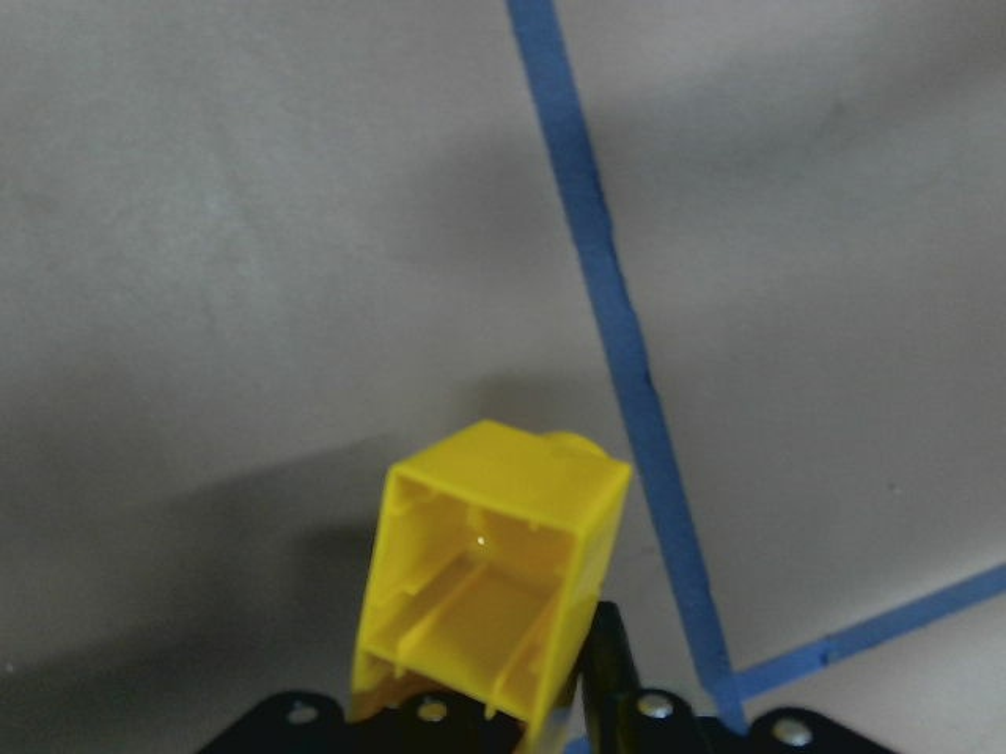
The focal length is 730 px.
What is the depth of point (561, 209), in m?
0.17
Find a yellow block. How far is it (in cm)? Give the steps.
Pixel: (497, 527)
Opposite edges: (468, 694), (517, 430)
Size in the image = √((517 - 468)² + (694 - 430)²) = 269 px
Physical size ≈ 4.8 cm
Depth = focal length · physical size / size in the image = 730 · 4.8 / 269 = 13.0 cm
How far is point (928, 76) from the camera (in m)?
0.17
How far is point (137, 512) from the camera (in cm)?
16.5
